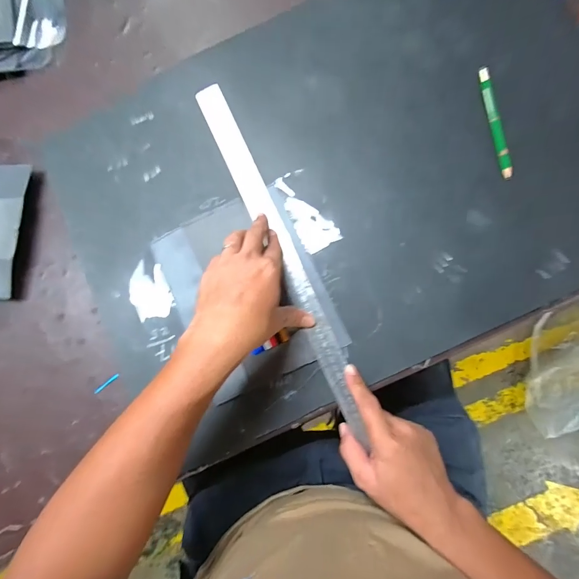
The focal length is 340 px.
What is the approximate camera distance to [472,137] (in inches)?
15.89

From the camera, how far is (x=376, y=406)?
0.340 m

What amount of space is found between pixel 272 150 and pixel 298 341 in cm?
24.0

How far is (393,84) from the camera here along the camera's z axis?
1.456ft

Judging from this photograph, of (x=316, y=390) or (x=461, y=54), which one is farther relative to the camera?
(x=461, y=54)

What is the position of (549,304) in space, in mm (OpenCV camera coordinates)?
(293, 18, 365)

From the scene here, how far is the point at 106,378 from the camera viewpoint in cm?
42.1

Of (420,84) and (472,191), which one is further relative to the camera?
(420,84)

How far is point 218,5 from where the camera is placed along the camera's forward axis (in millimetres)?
468

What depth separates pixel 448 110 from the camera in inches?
16.44

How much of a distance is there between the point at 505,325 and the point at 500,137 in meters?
0.219

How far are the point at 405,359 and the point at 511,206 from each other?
0.701 ft

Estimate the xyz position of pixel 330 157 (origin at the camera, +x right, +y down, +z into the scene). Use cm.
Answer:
(5.3, -16.2, 42.8)

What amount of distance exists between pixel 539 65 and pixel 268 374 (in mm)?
485

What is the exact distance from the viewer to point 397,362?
373 mm

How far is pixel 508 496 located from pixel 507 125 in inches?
44.44

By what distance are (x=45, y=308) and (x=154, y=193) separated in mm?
200

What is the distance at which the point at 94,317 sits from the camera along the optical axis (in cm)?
42.9

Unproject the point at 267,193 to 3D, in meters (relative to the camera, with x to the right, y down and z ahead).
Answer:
(-0.026, -0.117, 0.423)

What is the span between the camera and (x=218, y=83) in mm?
450

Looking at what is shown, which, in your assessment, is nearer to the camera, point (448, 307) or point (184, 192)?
point (448, 307)
